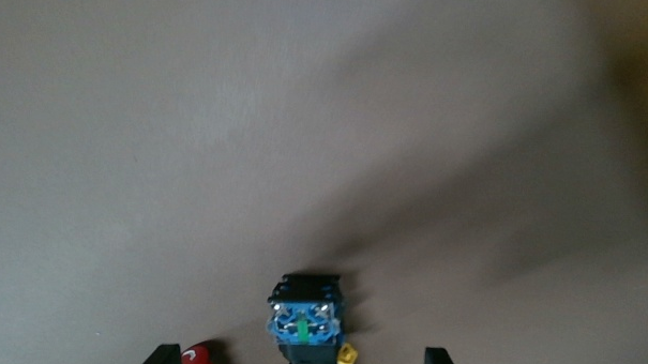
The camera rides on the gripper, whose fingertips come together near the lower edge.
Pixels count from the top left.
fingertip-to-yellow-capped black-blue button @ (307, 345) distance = 4 cm
